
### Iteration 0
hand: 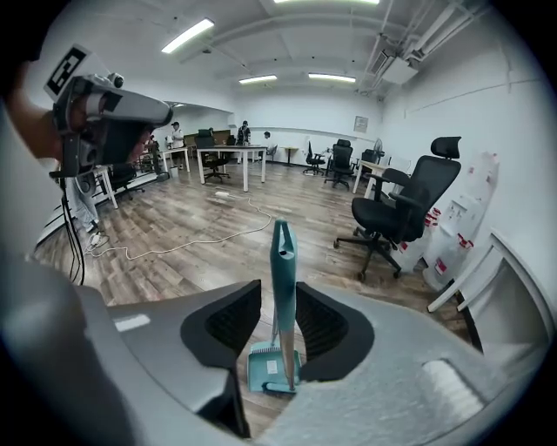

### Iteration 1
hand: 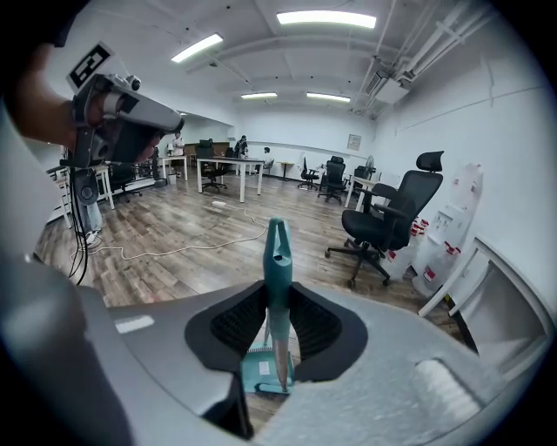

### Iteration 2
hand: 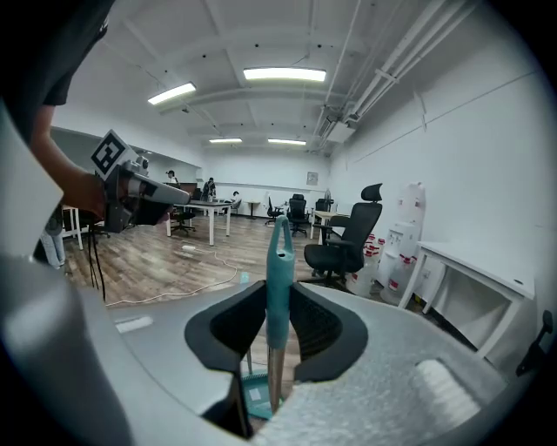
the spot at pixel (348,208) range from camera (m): 2.53
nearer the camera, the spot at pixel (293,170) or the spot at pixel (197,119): spot at pixel (197,119)
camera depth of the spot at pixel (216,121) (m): 3.50
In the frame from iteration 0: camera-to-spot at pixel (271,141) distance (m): 4.71
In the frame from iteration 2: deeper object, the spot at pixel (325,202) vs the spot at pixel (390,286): spot at pixel (325,202)
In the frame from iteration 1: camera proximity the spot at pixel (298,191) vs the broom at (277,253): broom at (277,253)
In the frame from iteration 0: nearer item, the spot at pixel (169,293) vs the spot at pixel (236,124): spot at pixel (169,293)
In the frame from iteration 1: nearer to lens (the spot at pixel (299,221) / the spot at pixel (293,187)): spot at pixel (299,221)
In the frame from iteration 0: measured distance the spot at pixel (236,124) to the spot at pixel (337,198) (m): 5.13
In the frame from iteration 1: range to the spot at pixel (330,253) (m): 1.23
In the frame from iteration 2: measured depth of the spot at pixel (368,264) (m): 1.16
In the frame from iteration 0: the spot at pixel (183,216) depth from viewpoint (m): 1.42
